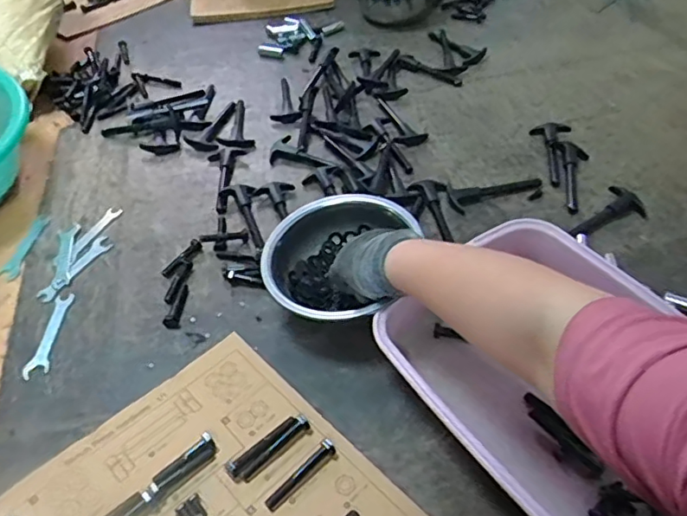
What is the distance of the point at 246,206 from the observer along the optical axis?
77.2cm

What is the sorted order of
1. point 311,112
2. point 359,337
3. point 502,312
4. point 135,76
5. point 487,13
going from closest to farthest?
point 502,312
point 359,337
point 311,112
point 135,76
point 487,13

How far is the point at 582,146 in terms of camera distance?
0.842 meters

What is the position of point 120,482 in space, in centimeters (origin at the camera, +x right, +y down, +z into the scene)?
(-20.1, 20.2, 51.5)

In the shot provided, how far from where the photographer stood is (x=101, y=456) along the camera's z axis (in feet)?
1.735

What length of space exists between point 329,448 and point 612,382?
27.8 cm

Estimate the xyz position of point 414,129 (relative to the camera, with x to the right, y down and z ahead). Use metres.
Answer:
(0.111, -0.201, 0.895)

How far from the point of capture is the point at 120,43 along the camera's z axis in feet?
3.745

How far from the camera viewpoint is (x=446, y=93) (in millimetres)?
965

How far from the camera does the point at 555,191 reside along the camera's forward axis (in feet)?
2.531

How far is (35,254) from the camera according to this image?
728mm

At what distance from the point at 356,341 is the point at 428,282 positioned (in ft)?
0.572

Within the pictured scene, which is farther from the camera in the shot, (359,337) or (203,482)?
(359,337)

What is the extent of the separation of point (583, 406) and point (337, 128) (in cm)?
64.8

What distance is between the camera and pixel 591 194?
0.768 m

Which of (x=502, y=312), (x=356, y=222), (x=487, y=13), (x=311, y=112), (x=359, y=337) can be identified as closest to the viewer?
(x=502, y=312)

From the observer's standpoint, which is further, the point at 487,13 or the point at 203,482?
the point at 487,13

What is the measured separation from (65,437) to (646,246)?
0.679m

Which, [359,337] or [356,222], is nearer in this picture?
[359,337]

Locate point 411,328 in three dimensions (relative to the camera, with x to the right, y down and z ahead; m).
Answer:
(0.071, 0.073, 0.594)

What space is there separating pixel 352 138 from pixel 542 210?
299mm

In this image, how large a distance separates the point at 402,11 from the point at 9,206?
79.8 cm

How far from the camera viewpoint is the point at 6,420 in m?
0.569
